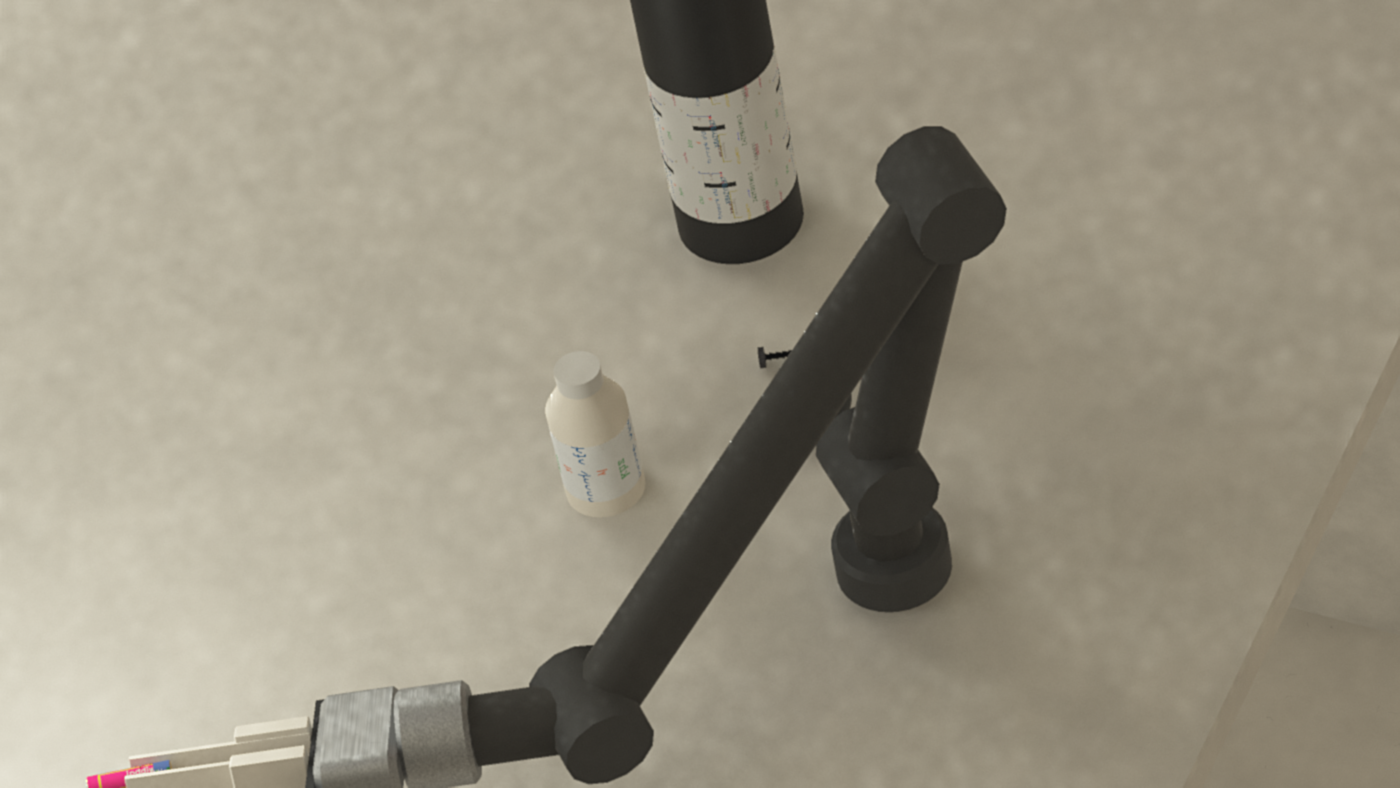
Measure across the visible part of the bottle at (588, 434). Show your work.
True size ≈ 5.2 cm
Endpoints: (553, 443), (631, 424)
Apparent size = √((631 - 553)² + (443 - 424)²) = 80 px
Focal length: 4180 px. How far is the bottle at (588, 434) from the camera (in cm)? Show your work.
Depth = focal length × true size / apparent size = 4180 × 5.2 / 80 = 271.7 cm
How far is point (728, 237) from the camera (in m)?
2.840
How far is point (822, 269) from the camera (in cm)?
284.2
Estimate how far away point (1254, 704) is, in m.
3.583
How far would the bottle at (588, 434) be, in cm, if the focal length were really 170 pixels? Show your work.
Depth = focal length × true size / apparent size = 170 × 5.2 / 80 = 11.1 cm
